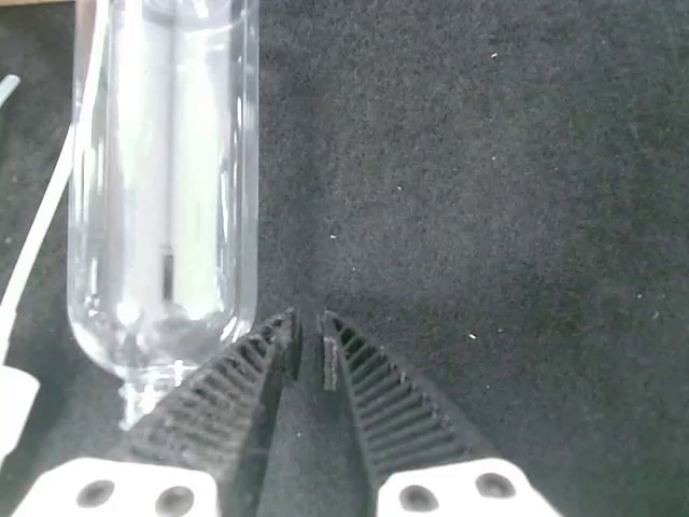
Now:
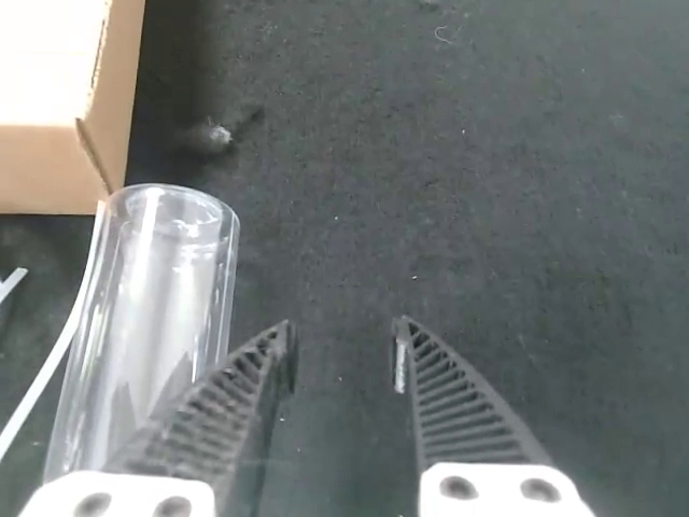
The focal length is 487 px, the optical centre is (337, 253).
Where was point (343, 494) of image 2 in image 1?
[412, 318]
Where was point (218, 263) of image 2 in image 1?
[235, 58]
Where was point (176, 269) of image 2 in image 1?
[181, 69]
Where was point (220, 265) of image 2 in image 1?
[238, 60]
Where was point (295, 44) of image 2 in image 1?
out of view
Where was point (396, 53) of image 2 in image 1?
out of view
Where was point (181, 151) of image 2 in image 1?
out of view
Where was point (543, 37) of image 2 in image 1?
out of view
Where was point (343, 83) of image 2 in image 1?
out of view
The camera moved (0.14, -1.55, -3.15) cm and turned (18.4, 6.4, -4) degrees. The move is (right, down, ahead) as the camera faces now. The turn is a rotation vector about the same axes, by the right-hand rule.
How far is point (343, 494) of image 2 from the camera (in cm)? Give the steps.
In image 1: (412, 318)
Lens distortion: small
Without the rotation = (412, 318) rotated by (-18.4, -6.4, 4) degrees = (350, 493)
Parallax in x = 350 - 343 = 7 px, too small to triangulate
Estimated depth ≈ 16.5 cm
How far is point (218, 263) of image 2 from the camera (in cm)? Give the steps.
In image 1: (235, 58)
Lens distortion: small
Without the rotation = (235, 58) rotated by (-18.4, -6.4, 4) degrees = (194, 213)
Parallax in y = 213 - 263 = -50 px
Pixels from centre = 213 - 253 = -40 px
Depth = (focal length · move down - pixels from centre · move ahead) / parallax = (487 · (-1.55) - (-40) · (-3.15)) / (-50) = (-754.85 - 126) / (-50) = -880.85 / (-50) = 17.6 cm
